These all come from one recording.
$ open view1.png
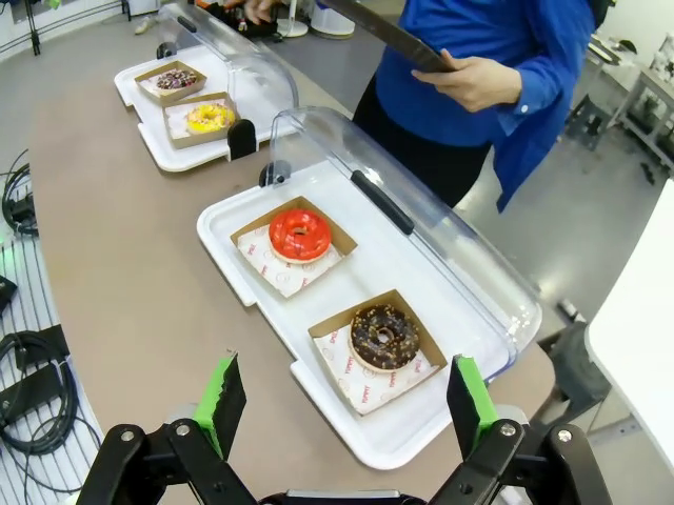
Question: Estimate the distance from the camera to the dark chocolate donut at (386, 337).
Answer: It's 487 mm away.

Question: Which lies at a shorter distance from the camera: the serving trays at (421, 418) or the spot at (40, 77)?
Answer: Looks like the serving trays at (421, 418).

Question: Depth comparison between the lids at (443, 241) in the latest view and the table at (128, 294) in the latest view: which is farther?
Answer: The table is deeper.

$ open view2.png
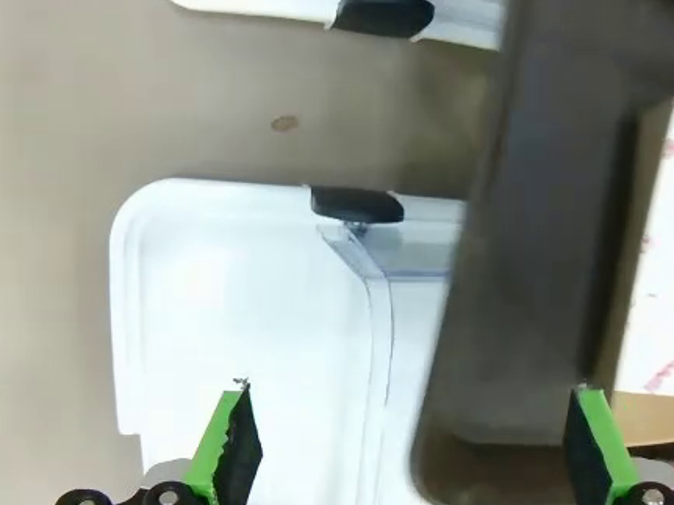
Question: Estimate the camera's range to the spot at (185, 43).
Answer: Depth: 344 mm.

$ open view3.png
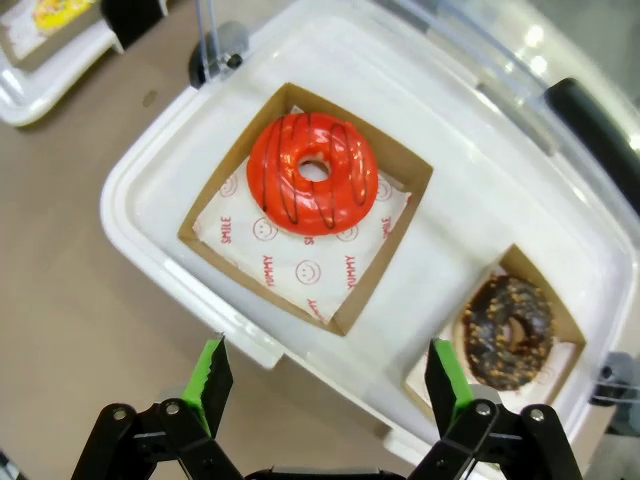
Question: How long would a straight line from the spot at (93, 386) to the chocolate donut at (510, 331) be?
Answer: Just about 332 mm.

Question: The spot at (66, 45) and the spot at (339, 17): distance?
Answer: It's about 275 mm.

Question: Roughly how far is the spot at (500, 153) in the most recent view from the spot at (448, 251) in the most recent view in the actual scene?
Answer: Around 114 mm.

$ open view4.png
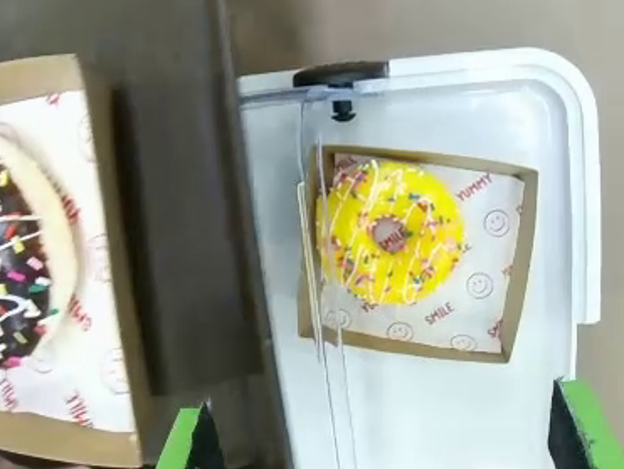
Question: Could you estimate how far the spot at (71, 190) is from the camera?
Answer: The depth is 189 mm.

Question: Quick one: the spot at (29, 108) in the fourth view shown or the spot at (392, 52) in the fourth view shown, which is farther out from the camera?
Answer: The spot at (392, 52) in the fourth view shown is more distant.

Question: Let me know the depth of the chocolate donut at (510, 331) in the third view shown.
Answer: 254 mm or so.

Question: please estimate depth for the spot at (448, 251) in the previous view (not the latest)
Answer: Roughly 278 mm from the viewpoint.

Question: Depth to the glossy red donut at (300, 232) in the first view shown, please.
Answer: Roughly 554 mm.

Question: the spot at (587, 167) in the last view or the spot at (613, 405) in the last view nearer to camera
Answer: I'd say the spot at (587, 167) in the last view.

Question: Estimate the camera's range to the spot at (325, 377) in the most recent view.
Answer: I'd say 439 mm.

